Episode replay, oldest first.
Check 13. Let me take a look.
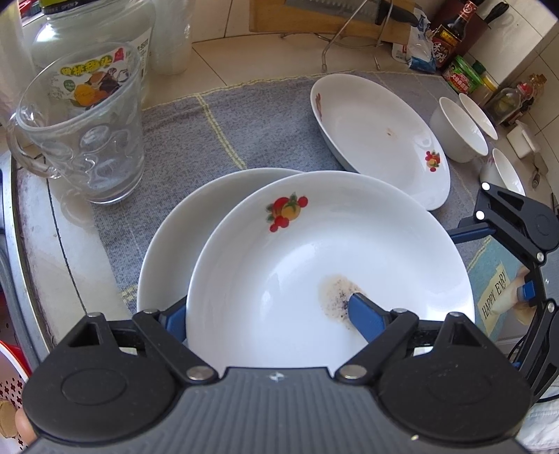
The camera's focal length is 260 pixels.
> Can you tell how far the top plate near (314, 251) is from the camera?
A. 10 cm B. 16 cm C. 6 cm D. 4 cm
B
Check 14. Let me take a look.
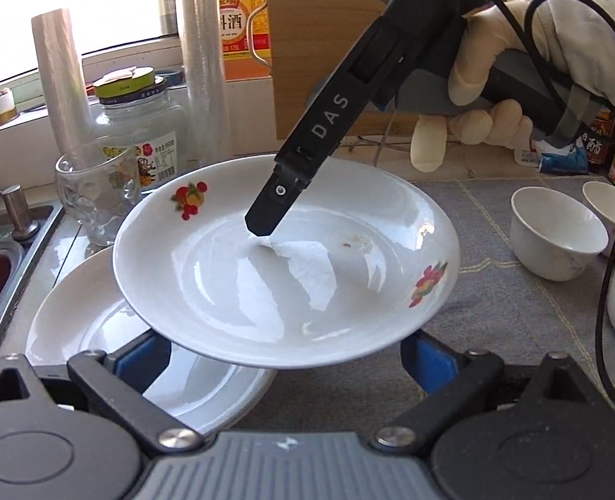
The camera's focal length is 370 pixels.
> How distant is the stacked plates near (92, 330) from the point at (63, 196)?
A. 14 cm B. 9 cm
A
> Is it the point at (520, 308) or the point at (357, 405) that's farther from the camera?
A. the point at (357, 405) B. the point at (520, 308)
B
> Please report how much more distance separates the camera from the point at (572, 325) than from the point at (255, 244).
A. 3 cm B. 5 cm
B
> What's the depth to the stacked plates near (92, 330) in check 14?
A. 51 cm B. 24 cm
B
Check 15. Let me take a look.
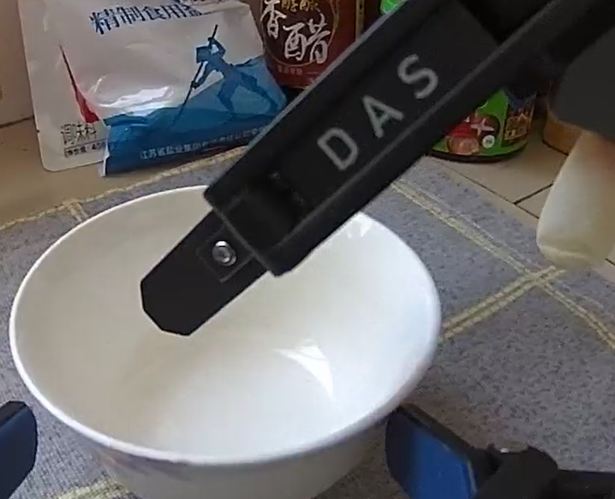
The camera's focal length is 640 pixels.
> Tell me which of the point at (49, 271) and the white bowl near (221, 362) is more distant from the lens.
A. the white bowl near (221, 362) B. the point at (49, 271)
A
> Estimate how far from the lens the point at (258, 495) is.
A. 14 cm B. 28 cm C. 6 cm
A
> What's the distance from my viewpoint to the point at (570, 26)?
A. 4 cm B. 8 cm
B
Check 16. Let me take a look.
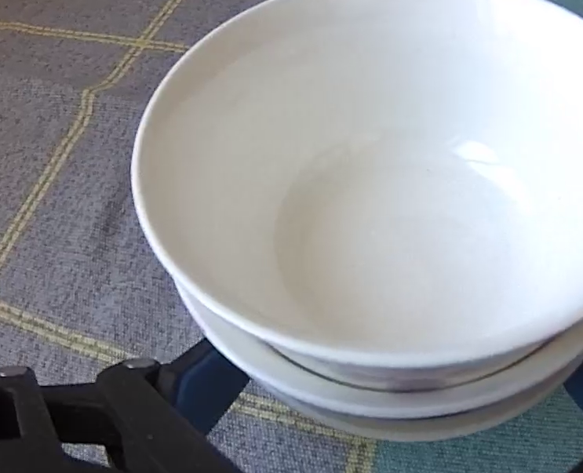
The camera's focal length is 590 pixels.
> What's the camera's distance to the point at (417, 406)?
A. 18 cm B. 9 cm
B
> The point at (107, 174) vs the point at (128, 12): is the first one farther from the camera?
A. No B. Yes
A
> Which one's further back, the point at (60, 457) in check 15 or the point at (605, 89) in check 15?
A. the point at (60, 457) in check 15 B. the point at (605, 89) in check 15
A
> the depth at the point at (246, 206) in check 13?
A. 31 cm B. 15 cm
B
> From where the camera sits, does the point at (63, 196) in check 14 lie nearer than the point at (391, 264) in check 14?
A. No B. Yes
A
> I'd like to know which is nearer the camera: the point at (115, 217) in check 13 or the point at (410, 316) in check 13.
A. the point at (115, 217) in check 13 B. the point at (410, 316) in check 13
B
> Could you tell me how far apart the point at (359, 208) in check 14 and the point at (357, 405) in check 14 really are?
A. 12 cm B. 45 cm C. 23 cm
A
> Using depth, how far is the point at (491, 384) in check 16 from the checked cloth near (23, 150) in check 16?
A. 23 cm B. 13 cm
A
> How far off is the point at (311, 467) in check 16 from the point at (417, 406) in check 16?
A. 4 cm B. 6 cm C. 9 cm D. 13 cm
C
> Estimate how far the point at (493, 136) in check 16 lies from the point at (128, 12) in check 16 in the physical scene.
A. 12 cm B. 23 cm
B
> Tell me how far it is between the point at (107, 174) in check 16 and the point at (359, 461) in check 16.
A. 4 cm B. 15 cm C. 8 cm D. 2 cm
B
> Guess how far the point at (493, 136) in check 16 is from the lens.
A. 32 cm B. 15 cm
B
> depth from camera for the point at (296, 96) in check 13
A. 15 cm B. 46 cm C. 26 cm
C
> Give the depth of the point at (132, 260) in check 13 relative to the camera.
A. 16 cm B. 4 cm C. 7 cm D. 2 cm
A
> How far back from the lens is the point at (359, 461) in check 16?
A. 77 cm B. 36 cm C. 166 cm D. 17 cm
D
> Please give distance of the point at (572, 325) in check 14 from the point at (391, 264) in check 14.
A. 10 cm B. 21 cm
B
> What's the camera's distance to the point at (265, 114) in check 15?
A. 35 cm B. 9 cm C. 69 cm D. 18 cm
A
